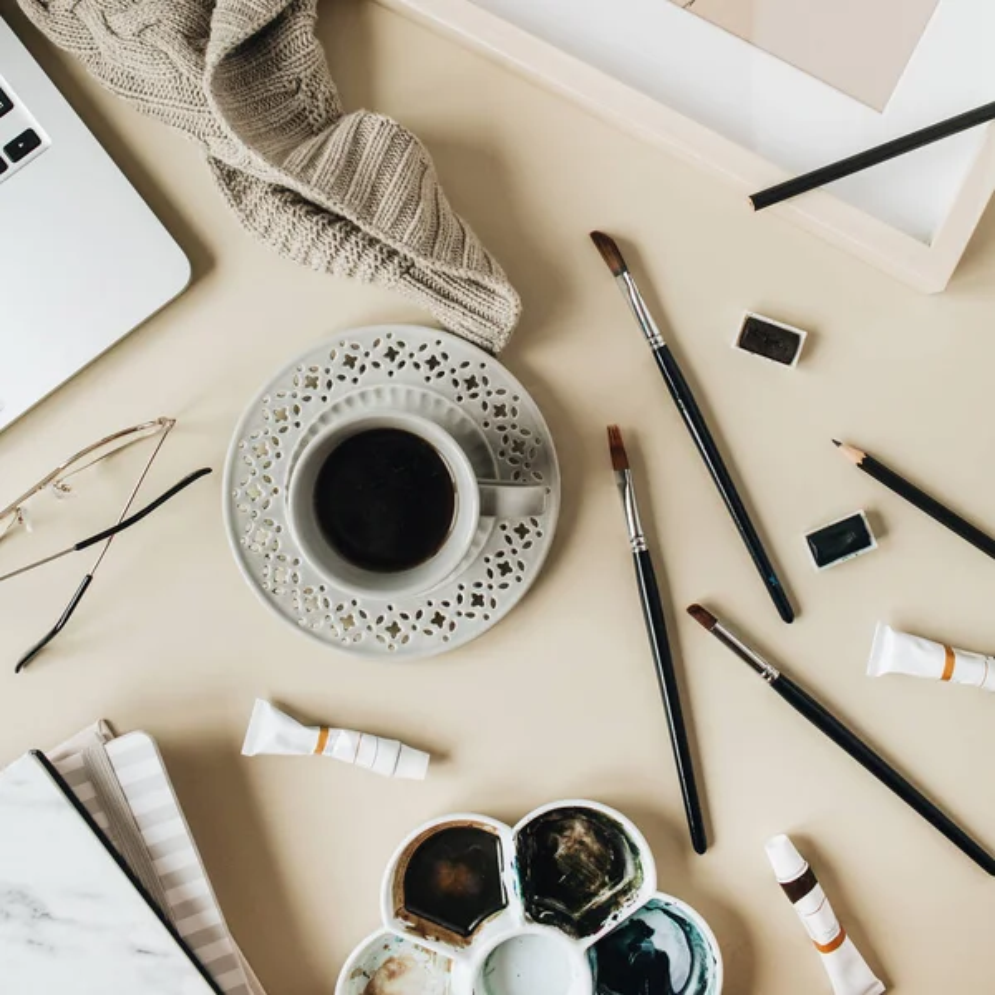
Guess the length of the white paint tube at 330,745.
7.9 centimetres.
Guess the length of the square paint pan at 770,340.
2.7 centimetres.
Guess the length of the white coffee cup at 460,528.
10.3 centimetres.
